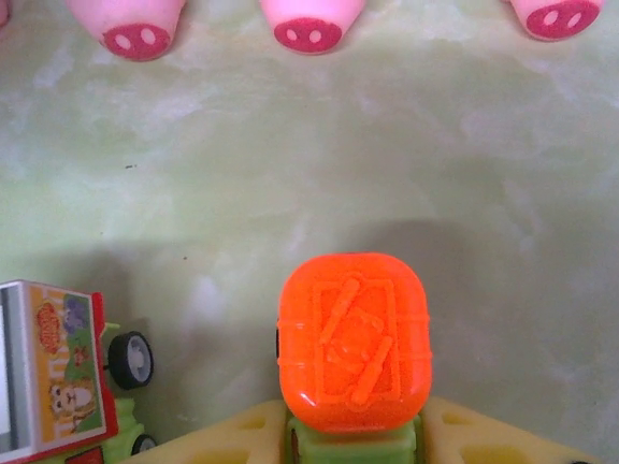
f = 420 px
In this image, is the orange-topped toy @ (355, 335) narrower than 1 cm? Return JSON.

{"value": false}

